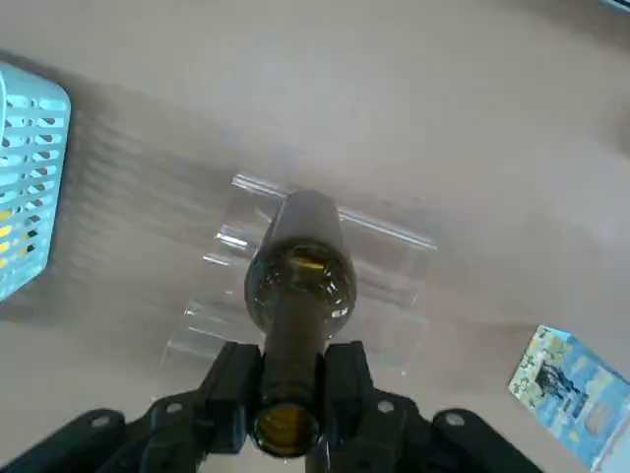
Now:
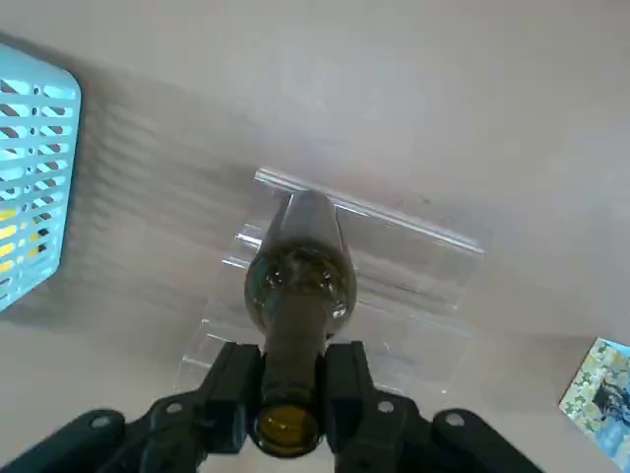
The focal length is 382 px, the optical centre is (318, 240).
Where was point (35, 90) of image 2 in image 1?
[32, 103]
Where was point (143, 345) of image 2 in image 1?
[127, 339]
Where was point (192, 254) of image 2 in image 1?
[174, 253]
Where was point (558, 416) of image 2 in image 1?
[507, 396]
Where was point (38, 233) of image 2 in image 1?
[28, 234]
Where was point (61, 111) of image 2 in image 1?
[51, 121]
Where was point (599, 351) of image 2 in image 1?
[541, 336]
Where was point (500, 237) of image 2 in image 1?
[453, 236]
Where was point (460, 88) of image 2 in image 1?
[414, 104]
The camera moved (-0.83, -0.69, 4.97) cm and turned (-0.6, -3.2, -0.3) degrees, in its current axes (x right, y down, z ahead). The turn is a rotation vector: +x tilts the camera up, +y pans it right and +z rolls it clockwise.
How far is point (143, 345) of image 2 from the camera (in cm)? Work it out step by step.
Match in image 1: (127, 339)
Lens distortion: small
With the camera's turn undone = (127, 339) rotated by (0.6, 3.2, 0.3) degrees = (153, 331)
Shift in y = 331 - 345 = -14 px
Pixels from centre = 331 - 240 = 91 px
Depth = (focal length * move down - pixels from centre * move ahead) / shift = (382 * (-0.69) - 91 * 4.97) / (-14) = (-263.58 - 452.27) / (-14) = -715.85 / (-14) = 51.1 cm
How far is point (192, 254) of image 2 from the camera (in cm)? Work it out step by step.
Match in image 1: (174, 253)
Lens distortion: small
With the camera's turn undone = (174, 253) rotated by (0.6, 3.2, 0.3) degrees = (198, 248)
Shift in x = 198 - 192 = 6 px, too small to triangulate
Depth by eye ≈ 48.0 cm
